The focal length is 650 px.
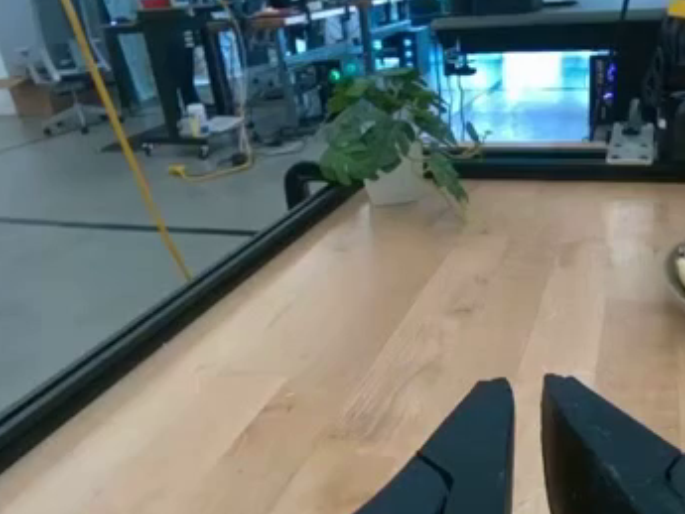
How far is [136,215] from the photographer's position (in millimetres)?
3091

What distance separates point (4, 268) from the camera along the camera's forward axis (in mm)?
2714

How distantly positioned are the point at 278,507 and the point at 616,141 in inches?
22.72

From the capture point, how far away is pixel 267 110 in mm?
3890

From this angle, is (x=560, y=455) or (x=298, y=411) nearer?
(x=560, y=455)

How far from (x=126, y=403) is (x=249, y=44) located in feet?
11.947

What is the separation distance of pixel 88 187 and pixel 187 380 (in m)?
3.457

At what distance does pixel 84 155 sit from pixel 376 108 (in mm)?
3937

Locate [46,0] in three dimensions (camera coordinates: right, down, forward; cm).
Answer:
(-185.3, -163.7, 455.7)

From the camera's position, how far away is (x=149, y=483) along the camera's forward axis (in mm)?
339

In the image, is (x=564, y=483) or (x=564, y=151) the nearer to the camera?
(x=564, y=483)

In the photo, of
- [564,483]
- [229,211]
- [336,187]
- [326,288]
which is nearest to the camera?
[564,483]

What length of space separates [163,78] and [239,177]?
2.633 feet

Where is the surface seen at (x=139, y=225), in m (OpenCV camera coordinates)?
(-0.850, -0.134, 2.972)

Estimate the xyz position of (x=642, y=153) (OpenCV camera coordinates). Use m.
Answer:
(0.324, -0.113, 0.656)

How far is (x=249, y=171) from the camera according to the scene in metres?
3.465

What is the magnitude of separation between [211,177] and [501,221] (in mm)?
3004

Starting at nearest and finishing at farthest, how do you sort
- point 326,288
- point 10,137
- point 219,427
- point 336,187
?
point 219,427, point 326,288, point 336,187, point 10,137

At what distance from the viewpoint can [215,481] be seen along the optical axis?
33.3 centimetres

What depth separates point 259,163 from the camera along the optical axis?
11.826ft

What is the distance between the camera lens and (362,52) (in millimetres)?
3992

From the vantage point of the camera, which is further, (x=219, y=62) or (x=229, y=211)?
(x=219, y=62)

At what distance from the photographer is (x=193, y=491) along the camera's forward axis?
1.077 feet
